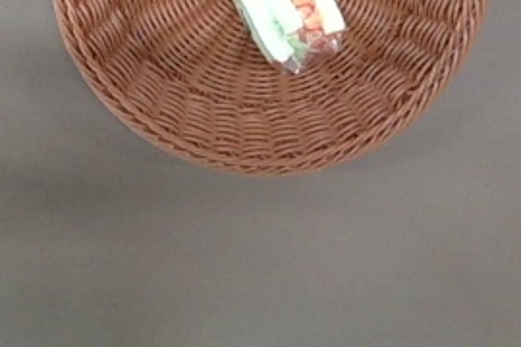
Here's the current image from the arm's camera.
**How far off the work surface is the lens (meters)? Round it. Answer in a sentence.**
The camera is at 0.56 m.

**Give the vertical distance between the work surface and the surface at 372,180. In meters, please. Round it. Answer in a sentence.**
It's 0.00 m up.

